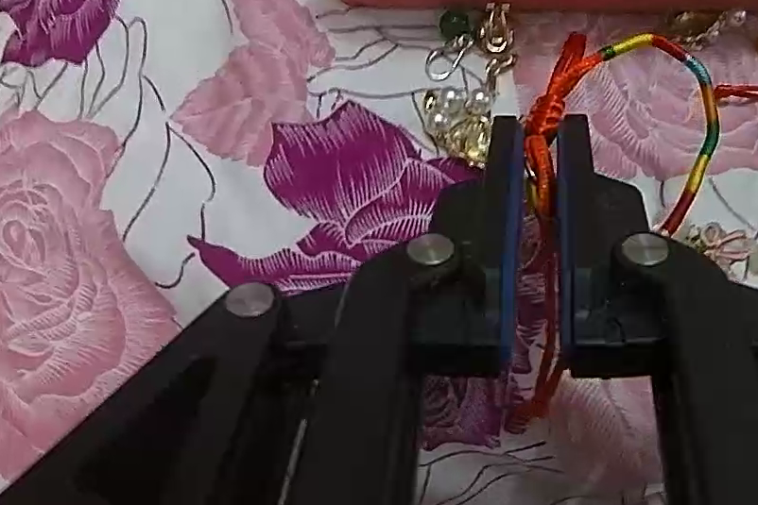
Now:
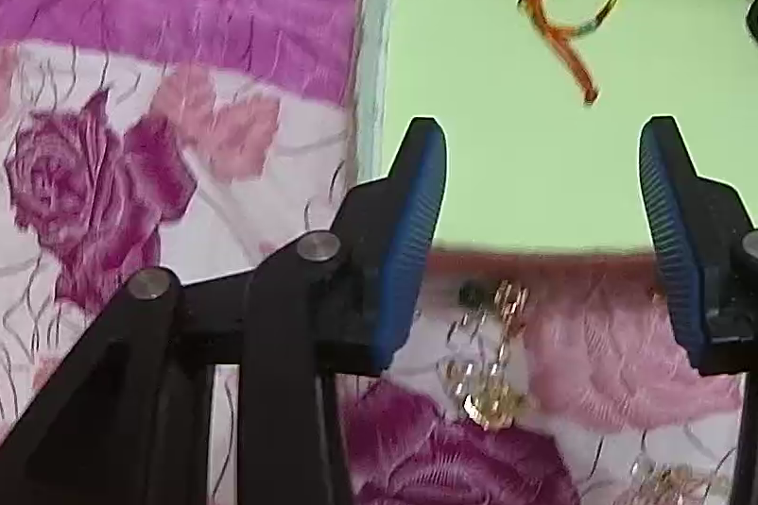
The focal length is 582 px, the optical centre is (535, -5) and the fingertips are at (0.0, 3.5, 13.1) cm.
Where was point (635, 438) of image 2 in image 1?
[652, 187]
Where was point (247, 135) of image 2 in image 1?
out of view
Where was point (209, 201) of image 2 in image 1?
out of view
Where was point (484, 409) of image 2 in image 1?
[468, 142]
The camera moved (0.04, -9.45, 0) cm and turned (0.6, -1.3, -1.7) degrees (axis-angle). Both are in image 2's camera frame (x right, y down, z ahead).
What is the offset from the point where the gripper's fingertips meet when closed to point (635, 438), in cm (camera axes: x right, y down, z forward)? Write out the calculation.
Match in image 1: (652, 187)
Lens distortion: too large to triangulate
Depth by eye ~ 15.3 cm
Right of the camera ~ 3.4 cm
Down from the camera ~ 15.1 cm
From the fingertips = (right, down, depth) - fingertips = (3.4, 15.1, 15.3) - (0.0, 3.5, 13.1) = (3.4, 11.6, 2.2) cm
Would the fingertips close on that exact spot? no
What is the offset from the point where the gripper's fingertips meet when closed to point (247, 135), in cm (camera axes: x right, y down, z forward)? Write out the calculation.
Match in image 1: out of view, so can't triangulate
Depth by eye ~ 19.5 cm
Right of the camera ~ -10.9 cm
Down from the camera ~ 5.3 cm
From the fingertips = (right, down, depth) - fingertips = (-10.9, 5.3, 19.5) - (0.0, 3.5, 13.1) = (-10.9, 1.8, 6.4) cm
Would the fingertips close on that exact spot? no
